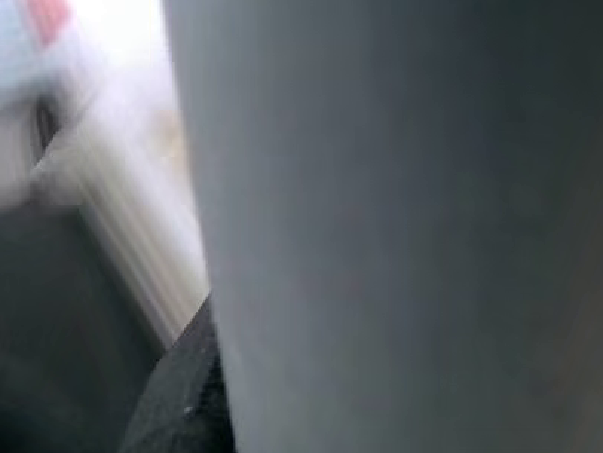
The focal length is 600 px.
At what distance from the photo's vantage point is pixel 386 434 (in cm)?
6.0

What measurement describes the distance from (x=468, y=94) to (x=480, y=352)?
0.074 feet

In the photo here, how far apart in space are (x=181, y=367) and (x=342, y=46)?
4.4 cm

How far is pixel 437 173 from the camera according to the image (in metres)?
0.05

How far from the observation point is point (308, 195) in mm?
52

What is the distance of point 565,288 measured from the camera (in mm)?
47

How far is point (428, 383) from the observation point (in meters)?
0.06

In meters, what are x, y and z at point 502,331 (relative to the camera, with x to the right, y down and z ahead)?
(0.017, 0.009, 0.050)

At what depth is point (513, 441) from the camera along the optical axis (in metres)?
0.06

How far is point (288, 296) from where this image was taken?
0.06m

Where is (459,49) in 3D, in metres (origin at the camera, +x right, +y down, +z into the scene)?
(0.011, -0.013, 0.042)

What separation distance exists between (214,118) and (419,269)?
0.075 feet

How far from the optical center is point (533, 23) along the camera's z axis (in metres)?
0.04

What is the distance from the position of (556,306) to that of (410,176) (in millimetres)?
16

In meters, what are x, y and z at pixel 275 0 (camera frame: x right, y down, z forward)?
(-0.002, -0.018, 0.046)

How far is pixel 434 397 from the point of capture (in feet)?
0.18
